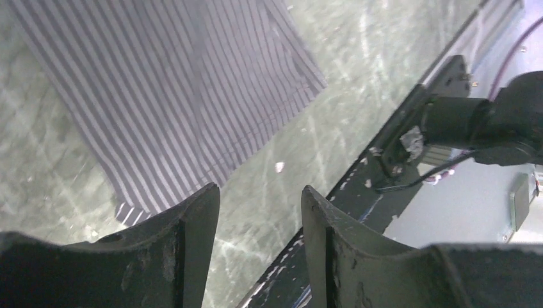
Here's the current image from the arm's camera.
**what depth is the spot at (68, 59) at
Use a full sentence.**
The spot at (68, 59) is at a depth of 16.7 centimetres.

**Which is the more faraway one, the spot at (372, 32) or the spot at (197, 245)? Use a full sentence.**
Of the two, the spot at (372, 32) and the spot at (197, 245), the farther is the spot at (372, 32).

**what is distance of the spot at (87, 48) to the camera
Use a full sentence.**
The depth of the spot at (87, 48) is 17.1 centimetres.

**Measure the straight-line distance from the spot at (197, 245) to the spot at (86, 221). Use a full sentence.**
Measured point to point, the spot at (197, 245) and the spot at (86, 221) are 13.1 centimetres apart.

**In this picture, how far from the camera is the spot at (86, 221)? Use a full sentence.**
The range from the camera to the spot at (86, 221) is 19.0 centimetres.

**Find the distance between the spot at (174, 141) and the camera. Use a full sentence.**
From where the picture was taken, the spot at (174, 141) is about 20.9 centimetres away.

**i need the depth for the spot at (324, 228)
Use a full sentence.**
In camera coordinates, the spot at (324, 228) has a depth of 8.7 centimetres.

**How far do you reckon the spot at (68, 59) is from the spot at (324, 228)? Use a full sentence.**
The spot at (68, 59) and the spot at (324, 228) are 18.1 centimetres apart.

